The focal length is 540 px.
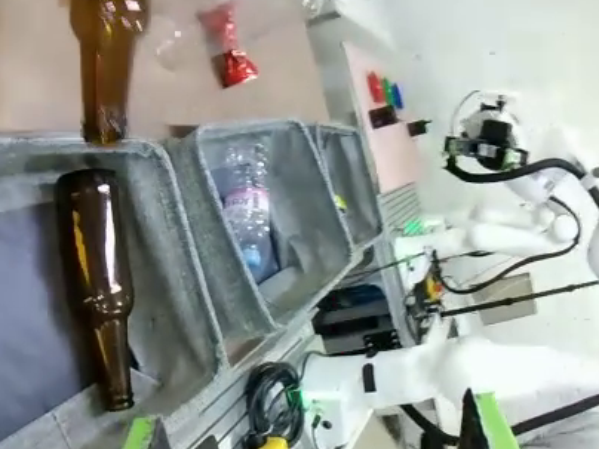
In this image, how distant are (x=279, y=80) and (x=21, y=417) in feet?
2.493

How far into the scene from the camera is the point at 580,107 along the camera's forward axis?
299.3cm

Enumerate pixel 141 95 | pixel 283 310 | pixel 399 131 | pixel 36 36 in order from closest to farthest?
pixel 36 36 < pixel 141 95 < pixel 283 310 < pixel 399 131

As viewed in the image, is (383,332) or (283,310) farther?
(383,332)

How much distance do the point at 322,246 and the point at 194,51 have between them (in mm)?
328

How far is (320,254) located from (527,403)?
0.464 meters

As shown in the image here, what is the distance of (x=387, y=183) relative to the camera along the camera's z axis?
2158mm

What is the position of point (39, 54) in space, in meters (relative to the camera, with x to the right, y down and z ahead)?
(-0.234, -0.159, 0.432)

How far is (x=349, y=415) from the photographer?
1013 millimetres

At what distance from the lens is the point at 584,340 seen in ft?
10.834

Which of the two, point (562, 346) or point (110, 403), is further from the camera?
point (562, 346)

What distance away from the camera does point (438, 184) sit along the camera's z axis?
3.454m

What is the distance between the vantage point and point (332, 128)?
3.123ft

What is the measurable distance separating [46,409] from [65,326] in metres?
0.071

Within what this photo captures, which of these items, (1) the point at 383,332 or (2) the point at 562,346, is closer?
(1) the point at 383,332

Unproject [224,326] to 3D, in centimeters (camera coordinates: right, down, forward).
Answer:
(-7.4, 10.1, 52.1)

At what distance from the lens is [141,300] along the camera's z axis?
1.562ft

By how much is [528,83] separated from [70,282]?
10.741 ft

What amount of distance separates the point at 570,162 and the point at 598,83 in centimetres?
248.0

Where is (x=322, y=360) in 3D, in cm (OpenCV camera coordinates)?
(4.7, 27.7, 106.9)

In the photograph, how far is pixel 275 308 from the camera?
63.9cm

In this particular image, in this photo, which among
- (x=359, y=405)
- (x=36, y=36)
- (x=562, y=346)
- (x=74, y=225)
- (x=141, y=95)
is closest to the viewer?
(x=74, y=225)

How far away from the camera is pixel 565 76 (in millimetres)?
2987
